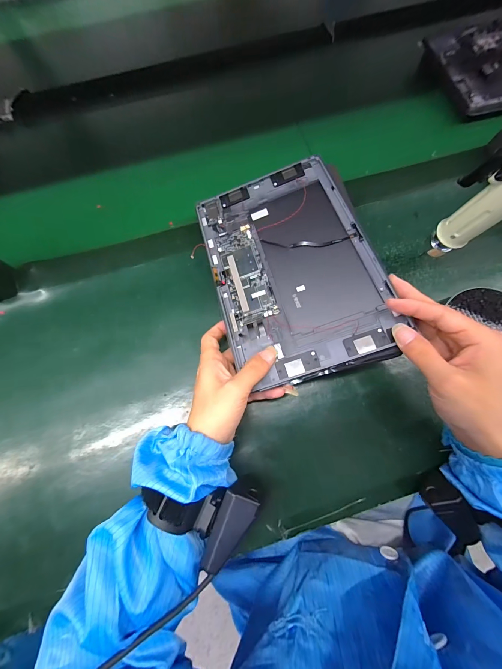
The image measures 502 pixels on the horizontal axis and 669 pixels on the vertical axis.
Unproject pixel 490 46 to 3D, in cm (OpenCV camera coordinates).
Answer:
(37.9, -45.7, 43.0)

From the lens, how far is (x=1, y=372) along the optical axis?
1.078 feet

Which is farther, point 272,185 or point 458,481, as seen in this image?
point 272,185

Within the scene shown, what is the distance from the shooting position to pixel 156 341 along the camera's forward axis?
0.332m

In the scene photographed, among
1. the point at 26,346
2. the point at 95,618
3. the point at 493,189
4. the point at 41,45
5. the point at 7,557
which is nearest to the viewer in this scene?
the point at 95,618

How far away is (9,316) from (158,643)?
14.70 inches

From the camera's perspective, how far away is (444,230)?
289mm

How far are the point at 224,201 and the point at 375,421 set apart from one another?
1.057 feet

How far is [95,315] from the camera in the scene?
0.347 meters

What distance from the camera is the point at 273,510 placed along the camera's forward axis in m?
0.282

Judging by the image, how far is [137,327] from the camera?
1.111 feet

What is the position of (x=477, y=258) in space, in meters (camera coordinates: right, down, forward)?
(0.301, -0.101, 0.360)

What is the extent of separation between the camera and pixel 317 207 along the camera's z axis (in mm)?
315

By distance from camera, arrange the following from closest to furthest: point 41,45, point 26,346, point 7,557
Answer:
point 7,557 → point 26,346 → point 41,45

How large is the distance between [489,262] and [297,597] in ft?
1.455

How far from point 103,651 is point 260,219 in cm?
40.5

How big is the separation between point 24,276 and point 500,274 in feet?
2.012

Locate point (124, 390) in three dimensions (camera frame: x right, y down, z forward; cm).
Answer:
(-14.8, 6.5, 31.8)

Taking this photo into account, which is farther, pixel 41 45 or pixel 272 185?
pixel 41 45

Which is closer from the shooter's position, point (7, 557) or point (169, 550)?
point (169, 550)

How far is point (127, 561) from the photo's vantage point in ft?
0.680

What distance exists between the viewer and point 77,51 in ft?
1.964

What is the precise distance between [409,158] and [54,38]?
0.774 metres
